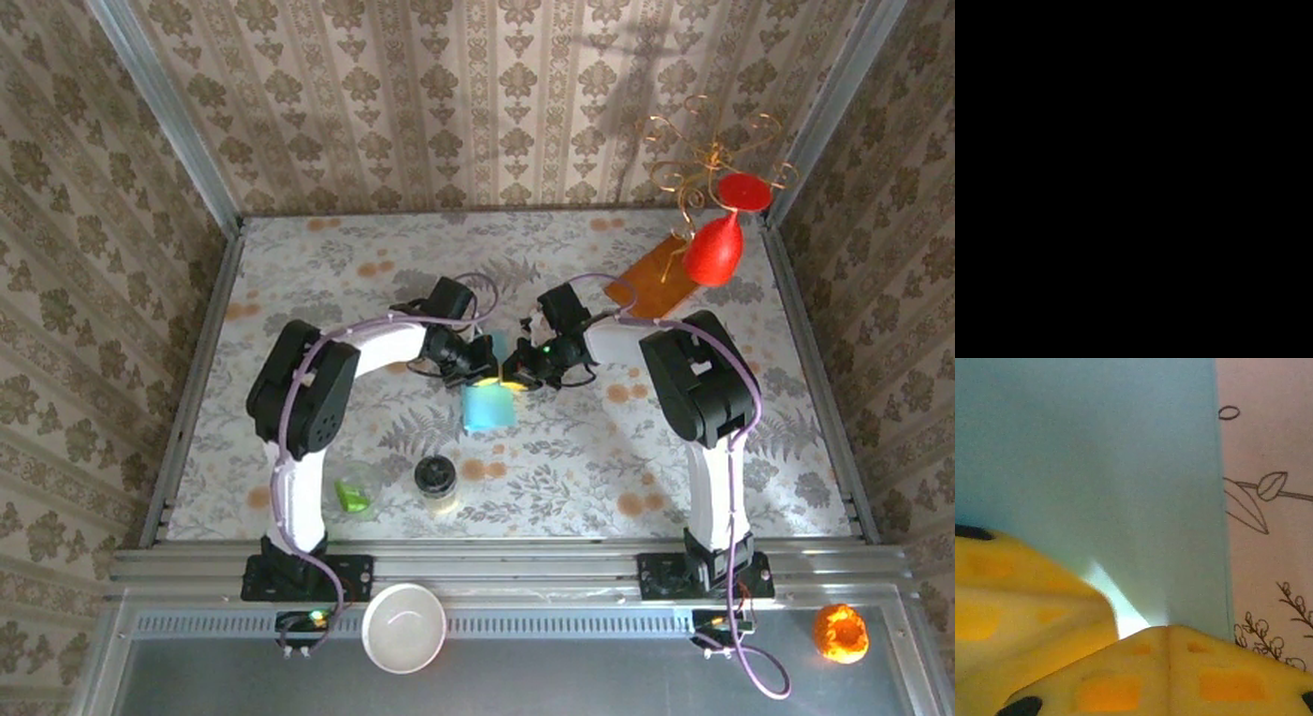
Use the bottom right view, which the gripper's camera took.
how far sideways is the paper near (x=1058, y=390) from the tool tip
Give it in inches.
1.0 to the left
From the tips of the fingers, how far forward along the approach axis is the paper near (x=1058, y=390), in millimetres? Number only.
23
